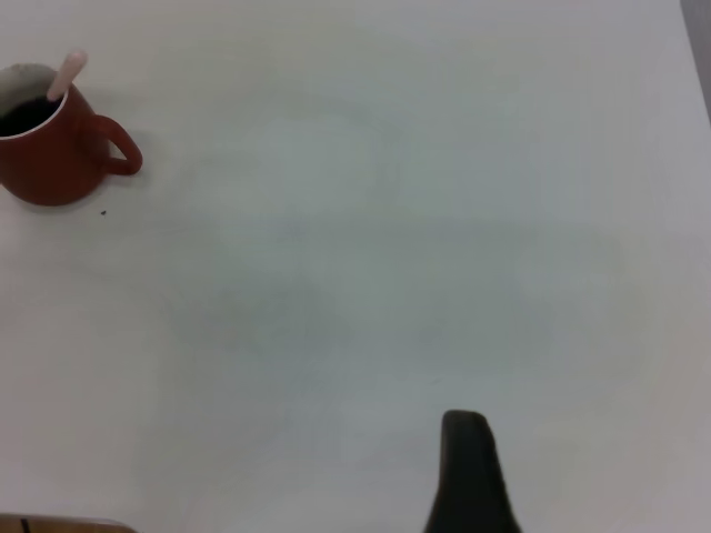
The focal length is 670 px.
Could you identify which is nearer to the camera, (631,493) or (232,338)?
(631,493)

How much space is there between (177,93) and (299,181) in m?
0.157

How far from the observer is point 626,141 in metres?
0.613

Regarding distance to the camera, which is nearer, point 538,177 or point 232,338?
point 232,338

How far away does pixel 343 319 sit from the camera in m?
0.533

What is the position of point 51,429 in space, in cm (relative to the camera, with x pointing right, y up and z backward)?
(-21.6, -11.4, -49.5)

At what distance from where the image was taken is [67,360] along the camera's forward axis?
1.708 feet

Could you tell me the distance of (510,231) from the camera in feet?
1.869

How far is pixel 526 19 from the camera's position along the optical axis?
688mm

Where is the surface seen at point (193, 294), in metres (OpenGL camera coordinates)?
(-0.125, -0.018, -0.546)

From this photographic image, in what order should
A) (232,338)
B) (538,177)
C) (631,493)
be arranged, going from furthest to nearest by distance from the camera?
(538,177), (232,338), (631,493)

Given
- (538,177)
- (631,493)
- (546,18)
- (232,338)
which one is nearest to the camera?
(631,493)

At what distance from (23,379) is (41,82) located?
0.243 metres

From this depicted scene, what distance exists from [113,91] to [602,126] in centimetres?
45.7

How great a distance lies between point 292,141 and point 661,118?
13.33 inches

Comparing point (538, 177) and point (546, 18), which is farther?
point (546, 18)

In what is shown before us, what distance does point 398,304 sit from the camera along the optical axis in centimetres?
53.9

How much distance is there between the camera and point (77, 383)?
0.512m

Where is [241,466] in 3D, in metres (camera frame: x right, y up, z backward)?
(-0.076, -0.138, -0.481)

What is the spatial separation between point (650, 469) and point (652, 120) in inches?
12.66

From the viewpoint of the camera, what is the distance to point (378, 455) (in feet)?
1.585

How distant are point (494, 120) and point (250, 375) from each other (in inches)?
12.75

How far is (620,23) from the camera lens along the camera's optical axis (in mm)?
684
